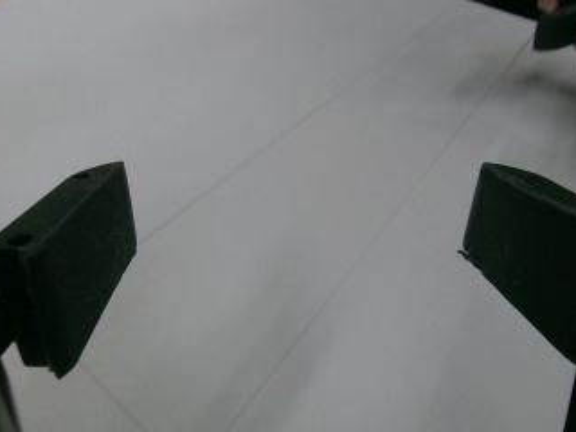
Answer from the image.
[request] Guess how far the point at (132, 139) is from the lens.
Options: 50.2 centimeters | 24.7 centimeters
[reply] 24.7 centimeters
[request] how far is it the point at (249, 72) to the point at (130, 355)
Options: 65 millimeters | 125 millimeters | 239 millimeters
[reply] 239 millimeters
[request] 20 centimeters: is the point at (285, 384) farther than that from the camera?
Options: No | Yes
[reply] No
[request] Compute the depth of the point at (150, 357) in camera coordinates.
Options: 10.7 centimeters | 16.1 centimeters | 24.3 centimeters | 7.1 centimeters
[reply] 16.1 centimeters
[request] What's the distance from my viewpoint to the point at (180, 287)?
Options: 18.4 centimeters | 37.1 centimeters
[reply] 18.4 centimeters
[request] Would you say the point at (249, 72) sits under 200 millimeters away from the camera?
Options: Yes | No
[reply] No
